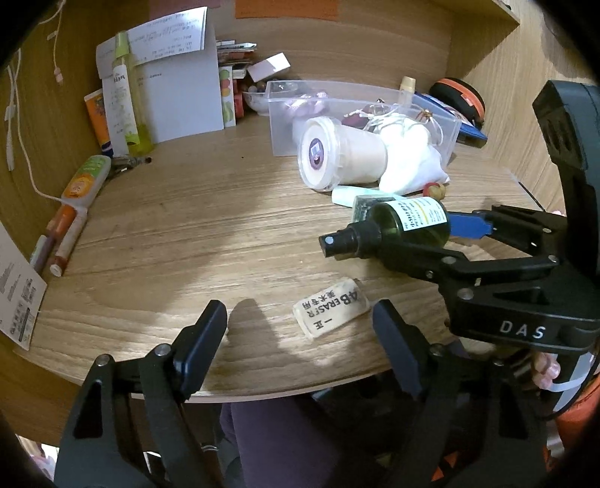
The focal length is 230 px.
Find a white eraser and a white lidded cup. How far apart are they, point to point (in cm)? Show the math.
White eraser: at (330, 312), depth ~ 11.9 cm
White lidded cup: at (341, 154), depth ~ 17.0 cm
Gap in the image plane ~ 10.8 cm
Depth gap = 17.0 - 11.9 = 5.1 cm
Distance = sqrt(gap in the image plane**2 + depth gap**2) = sqrt(10.8**2 + 5.1**2) = 11.9 cm
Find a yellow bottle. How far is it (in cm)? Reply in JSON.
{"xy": [131, 101], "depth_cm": 22.1}
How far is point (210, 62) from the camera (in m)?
0.245
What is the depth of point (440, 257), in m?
0.100
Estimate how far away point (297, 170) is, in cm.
24.0
